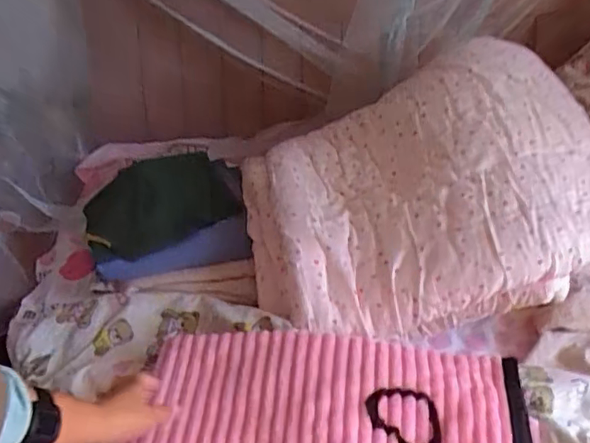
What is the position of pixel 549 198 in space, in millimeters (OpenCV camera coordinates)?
(389, -35, 845)

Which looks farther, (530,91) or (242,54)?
(242,54)

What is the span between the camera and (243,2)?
108.3 centimetres

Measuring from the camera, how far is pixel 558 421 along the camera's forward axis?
0.758 meters

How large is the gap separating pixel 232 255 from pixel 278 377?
310 mm

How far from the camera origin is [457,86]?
1.000 metres

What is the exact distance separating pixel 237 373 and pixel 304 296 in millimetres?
164

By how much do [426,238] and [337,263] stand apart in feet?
0.472

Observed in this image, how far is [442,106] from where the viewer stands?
99.3 cm

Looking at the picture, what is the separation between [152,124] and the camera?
1520 millimetres

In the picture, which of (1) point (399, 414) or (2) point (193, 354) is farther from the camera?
(2) point (193, 354)

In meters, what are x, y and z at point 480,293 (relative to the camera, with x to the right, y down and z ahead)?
(0.274, 0.106, 0.824)

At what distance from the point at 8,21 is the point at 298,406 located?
0.981 metres

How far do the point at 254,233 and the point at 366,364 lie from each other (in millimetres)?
358

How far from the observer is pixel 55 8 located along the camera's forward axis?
1161 millimetres

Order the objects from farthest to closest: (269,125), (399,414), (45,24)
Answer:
(269,125)
(45,24)
(399,414)

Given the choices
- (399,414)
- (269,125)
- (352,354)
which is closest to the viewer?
(399,414)

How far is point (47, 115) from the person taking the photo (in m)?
1.425

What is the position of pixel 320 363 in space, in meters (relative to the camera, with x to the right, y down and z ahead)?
(0.036, 0.198, 0.786)

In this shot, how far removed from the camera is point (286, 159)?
3.503 feet

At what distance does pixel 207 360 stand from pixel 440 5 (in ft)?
2.548

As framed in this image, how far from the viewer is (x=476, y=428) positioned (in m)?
0.705

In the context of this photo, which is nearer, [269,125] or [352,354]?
[352,354]
